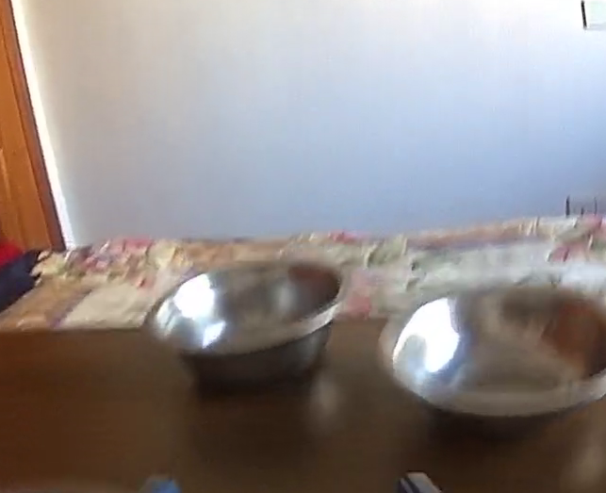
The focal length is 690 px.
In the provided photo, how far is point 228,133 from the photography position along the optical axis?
227.1 cm

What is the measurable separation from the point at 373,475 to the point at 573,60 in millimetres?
1883

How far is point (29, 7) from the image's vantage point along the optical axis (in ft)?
7.559

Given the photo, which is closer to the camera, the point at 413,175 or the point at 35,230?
the point at 413,175

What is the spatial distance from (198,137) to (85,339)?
184.6 cm

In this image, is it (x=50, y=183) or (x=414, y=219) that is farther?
(x=50, y=183)

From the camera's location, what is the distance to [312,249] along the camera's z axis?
4.749 ft

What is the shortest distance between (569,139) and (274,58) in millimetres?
937

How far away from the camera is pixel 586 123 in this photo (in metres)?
1.949

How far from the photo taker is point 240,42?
7.086 ft

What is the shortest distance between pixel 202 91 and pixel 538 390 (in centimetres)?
203.3

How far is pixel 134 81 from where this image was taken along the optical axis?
2.299m

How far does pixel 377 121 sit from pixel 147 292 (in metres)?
1.055

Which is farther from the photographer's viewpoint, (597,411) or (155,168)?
(155,168)

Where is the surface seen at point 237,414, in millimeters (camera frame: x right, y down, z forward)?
(-37, 94, 384)

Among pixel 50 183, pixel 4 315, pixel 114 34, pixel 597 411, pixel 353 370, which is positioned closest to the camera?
pixel 597 411

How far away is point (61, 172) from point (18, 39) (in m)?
0.534

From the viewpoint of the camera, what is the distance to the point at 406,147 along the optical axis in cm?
213.2

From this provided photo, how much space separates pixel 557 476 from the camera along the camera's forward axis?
28.8 centimetres

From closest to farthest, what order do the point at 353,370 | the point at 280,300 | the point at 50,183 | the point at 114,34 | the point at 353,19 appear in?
the point at 353,370
the point at 280,300
the point at 353,19
the point at 114,34
the point at 50,183

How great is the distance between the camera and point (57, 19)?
2.295 metres

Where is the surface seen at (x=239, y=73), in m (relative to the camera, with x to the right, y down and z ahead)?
(-0.200, -0.557, 2.197)

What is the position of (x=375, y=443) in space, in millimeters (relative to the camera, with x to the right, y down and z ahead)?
(37, 98, 339)
